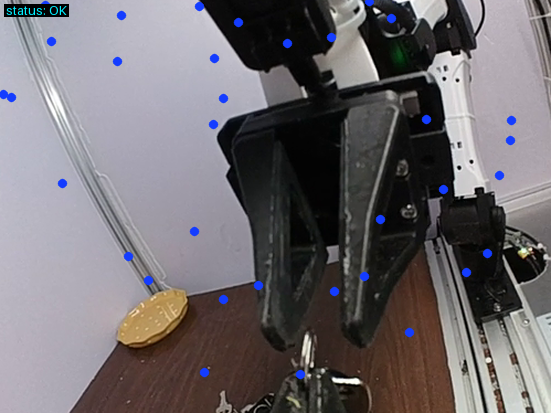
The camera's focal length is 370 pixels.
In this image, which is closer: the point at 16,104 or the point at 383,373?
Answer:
point at 383,373
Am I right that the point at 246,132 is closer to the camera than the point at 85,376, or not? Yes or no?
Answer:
Yes.
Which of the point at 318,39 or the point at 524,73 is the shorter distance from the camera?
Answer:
point at 318,39
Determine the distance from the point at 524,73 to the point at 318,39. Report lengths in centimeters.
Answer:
63.7
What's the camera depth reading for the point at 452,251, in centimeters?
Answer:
58.7
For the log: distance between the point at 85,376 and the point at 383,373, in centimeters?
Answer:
62.4
